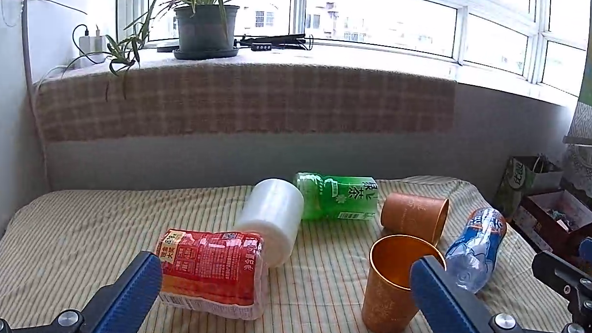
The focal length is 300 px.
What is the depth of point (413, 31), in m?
1.267
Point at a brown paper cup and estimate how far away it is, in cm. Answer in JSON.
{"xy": [389, 308], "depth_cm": 23.1}
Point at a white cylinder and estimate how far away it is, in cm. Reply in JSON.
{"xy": [272, 209], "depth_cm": 32.8}
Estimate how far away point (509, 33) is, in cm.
130.1
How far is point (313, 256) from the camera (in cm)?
35.9
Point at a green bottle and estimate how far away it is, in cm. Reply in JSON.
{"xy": [329, 195], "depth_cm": 39.4}
